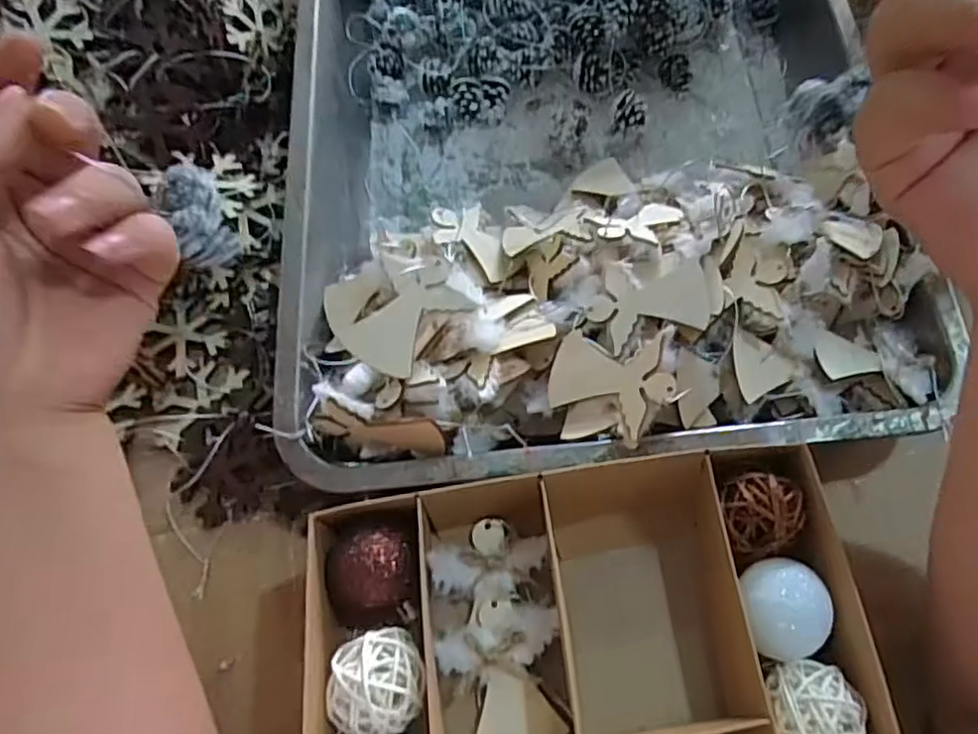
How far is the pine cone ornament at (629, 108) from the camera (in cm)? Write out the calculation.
Edges: (628, 88), (628, 132)
True size ≈ 2.9 cm
Apparent size = 132 − 88 = 44 px
Focal length ≈ 680 px
Distance = focal length × true size ÷ apparent size = 680 × 2.9 ÷ 44 = 44.8 cm
